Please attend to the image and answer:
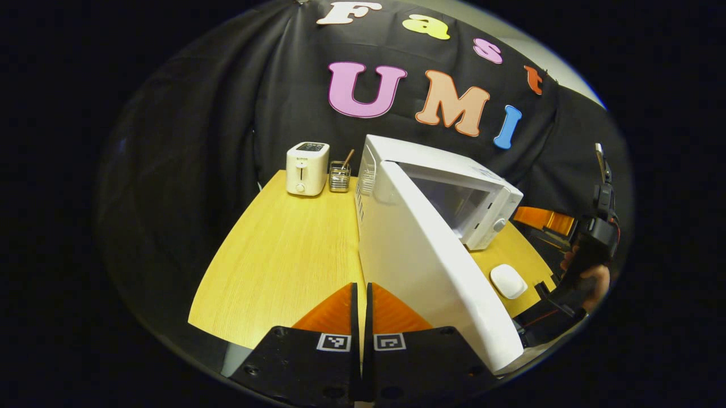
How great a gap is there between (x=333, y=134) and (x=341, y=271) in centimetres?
64.4

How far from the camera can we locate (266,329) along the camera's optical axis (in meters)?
0.20

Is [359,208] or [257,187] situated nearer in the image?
[359,208]

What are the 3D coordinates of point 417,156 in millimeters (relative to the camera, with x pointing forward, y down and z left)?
(369, -127, -121)

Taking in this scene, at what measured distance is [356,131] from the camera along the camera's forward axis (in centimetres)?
72.1

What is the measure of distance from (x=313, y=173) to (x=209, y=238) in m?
0.48

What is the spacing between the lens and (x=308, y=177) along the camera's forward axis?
53.5 centimetres

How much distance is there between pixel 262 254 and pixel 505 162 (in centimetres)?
114.8

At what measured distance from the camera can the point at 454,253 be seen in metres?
0.13

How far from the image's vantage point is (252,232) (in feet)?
1.25

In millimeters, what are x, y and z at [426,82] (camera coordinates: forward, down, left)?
(540, -582, -261)

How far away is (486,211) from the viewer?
0.41 m

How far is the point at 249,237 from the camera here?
363 millimetres

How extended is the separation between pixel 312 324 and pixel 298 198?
1.701 ft

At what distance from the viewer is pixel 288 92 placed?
22.82 inches

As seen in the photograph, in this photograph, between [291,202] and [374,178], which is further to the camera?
[291,202]

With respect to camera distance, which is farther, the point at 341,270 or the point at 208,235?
the point at 208,235
